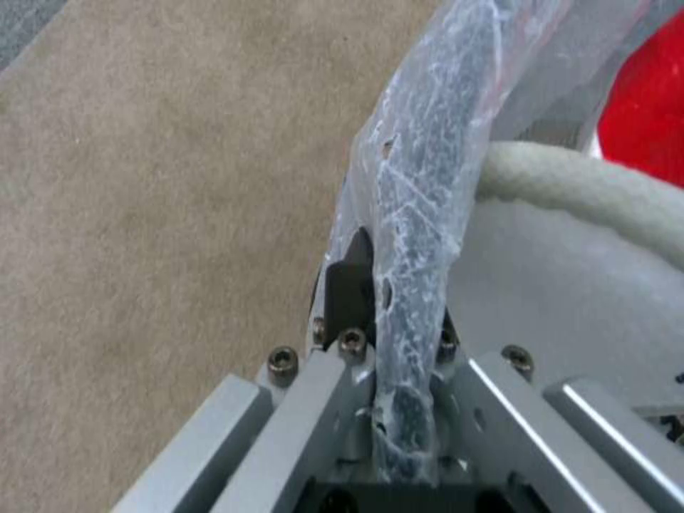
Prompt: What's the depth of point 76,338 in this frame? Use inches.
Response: 15.3

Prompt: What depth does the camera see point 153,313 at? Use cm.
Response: 40.5

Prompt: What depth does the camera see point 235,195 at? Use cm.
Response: 46.1

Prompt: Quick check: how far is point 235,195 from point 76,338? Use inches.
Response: 8.6

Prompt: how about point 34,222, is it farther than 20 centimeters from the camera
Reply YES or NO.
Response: YES

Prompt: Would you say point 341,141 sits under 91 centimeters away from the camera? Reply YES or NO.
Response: YES

